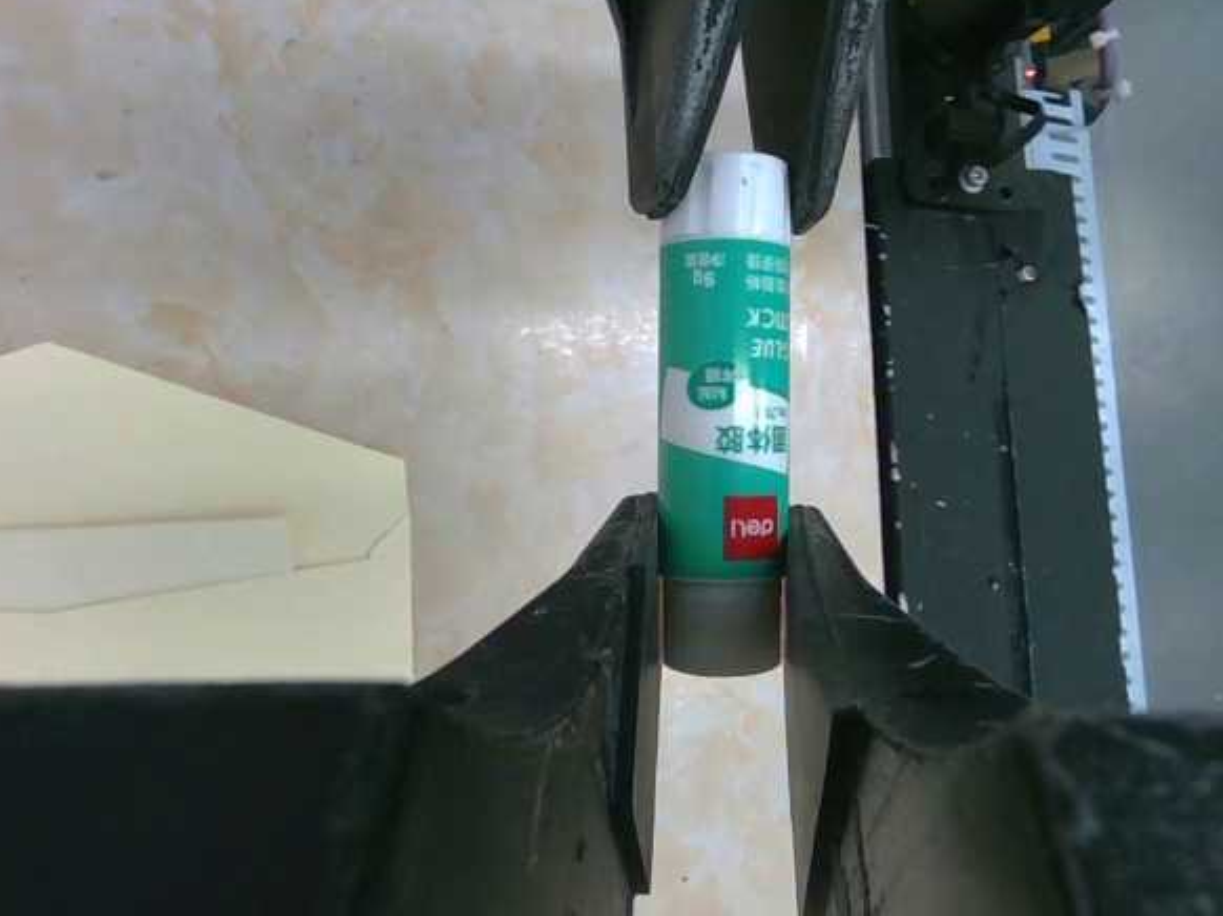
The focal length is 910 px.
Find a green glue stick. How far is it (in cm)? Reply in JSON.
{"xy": [728, 227], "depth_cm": 12.5}
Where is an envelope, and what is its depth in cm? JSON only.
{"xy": [91, 526], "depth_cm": 29.5}
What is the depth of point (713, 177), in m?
0.125
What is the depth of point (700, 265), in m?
0.125
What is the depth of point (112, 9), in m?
0.329
